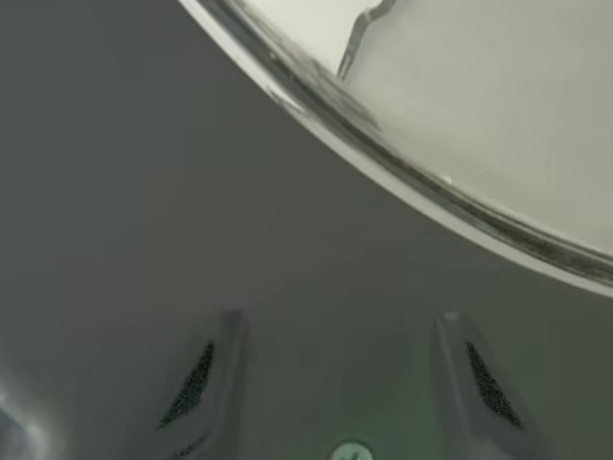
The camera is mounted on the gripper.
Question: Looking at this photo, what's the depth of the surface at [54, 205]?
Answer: About 8.7cm.

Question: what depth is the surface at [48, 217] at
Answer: About 8.7cm.

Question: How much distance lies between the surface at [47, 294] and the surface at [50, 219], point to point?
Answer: About 1.0cm.

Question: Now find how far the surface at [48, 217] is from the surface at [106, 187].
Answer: About 0.8cm.

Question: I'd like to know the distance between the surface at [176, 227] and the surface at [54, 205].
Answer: About 1.6cm.

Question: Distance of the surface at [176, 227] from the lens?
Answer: About 9.1cm.

